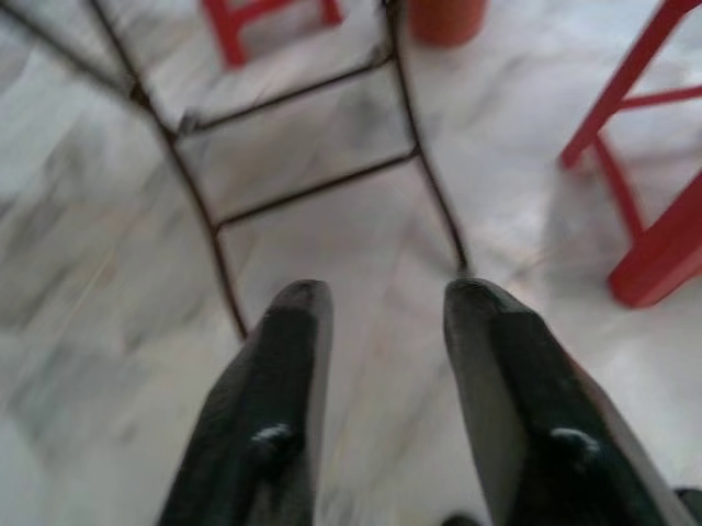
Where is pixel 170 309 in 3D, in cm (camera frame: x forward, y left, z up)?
(84.7, 35.4, -8.0)

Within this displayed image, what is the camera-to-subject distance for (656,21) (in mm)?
586

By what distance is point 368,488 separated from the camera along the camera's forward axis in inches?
26.65

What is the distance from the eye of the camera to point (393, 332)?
77.4 cm

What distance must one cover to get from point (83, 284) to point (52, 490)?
0.37 m

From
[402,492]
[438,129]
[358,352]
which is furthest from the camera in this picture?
[438,129]

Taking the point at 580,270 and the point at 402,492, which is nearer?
the point at 402,492

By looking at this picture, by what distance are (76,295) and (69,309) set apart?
0.03m

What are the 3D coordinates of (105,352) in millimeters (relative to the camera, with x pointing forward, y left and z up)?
(842, 475, -161)

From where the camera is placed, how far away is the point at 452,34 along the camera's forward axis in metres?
0.97

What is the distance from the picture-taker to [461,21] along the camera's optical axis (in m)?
0.95

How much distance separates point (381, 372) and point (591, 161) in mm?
560

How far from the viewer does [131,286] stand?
0.88 metres

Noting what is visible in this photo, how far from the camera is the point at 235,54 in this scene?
3.440ft

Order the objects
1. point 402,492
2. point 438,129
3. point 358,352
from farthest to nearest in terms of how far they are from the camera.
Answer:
point 438,129 → point 358,352 → point 402,492

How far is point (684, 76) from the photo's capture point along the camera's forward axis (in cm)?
89.5

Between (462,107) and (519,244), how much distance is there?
32.0 centimetres

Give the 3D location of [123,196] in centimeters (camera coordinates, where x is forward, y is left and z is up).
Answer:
(96.3, 50.6, 15.3)

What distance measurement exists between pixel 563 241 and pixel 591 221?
6.6 cm

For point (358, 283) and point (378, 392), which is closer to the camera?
point (378, 392)

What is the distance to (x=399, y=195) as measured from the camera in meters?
0.87

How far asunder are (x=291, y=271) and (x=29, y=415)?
1.823ft

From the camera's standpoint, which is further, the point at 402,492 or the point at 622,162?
the point at 622,162
